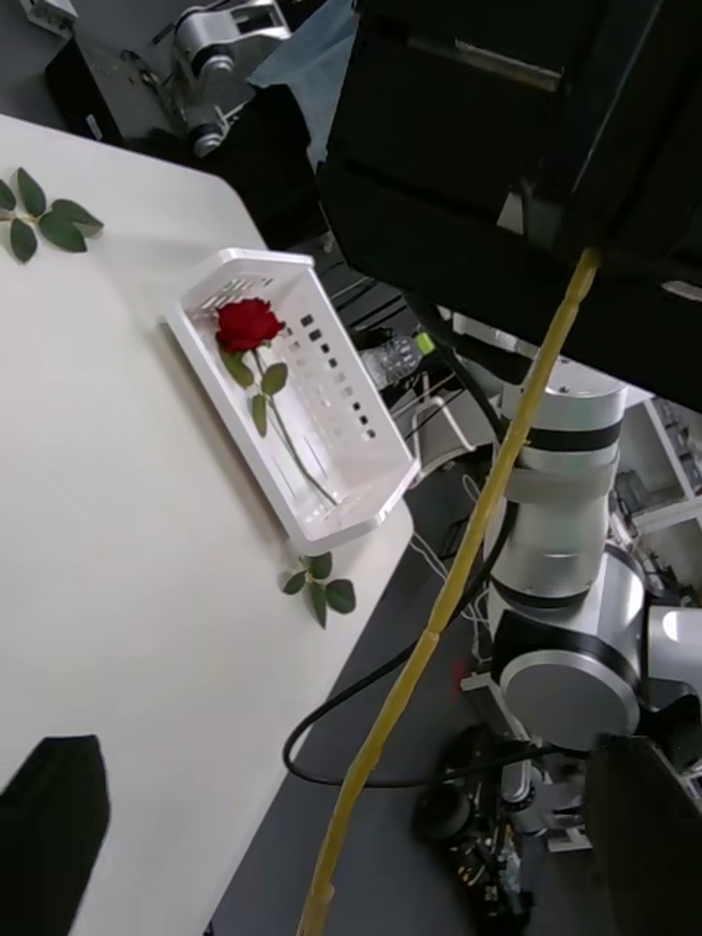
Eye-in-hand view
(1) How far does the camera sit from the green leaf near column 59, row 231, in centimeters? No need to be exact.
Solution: 59 centimeters.
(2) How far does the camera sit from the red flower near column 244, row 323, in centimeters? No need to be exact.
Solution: 72 centimeters.
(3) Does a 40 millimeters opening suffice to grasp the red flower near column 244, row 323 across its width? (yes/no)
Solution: No.
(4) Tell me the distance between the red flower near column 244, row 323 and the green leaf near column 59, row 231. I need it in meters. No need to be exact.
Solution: 0.22 meters.
